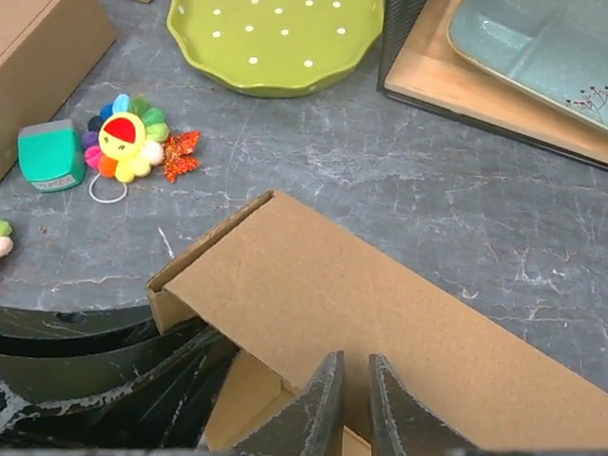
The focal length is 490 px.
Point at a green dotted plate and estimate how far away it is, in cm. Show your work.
Location: (263, 46)
Edges: (180, 47), (368, 47)
Apparent span = 368 - 180 = 188 px
Physical span ~ 16.0 cm
Distance from the camera = focal length * physical span / apparent span = 490 * 16.0 / 188 = 41.7 cm
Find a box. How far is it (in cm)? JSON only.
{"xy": [31, 46], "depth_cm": 36.7}
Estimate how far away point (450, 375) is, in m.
0.153
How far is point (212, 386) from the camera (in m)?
0.205
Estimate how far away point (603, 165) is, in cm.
39.8
